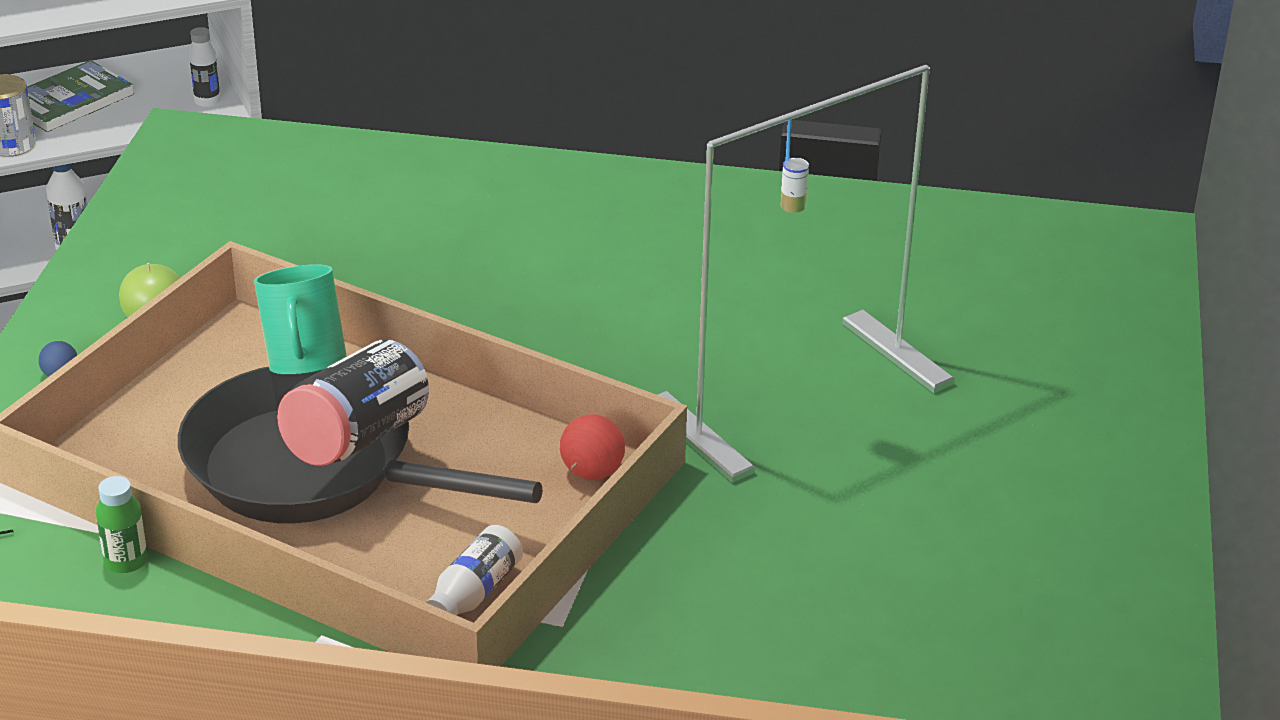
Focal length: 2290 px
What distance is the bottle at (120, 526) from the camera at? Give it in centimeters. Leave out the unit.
224
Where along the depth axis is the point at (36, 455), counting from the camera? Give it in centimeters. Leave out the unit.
232
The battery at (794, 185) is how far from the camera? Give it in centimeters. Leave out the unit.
231
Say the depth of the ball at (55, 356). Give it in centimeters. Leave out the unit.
250
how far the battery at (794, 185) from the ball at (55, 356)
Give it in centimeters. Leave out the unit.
84
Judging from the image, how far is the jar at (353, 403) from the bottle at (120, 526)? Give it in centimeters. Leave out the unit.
26
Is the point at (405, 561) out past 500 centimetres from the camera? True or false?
False
